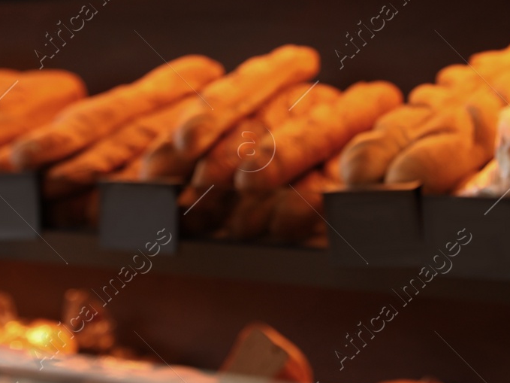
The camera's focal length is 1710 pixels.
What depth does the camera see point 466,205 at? 2.17 m.
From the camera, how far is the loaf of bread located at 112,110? 2.66 m.
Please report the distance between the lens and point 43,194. 2.52 m.
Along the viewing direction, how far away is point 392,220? 2.22 m.
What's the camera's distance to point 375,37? 2.81 m.
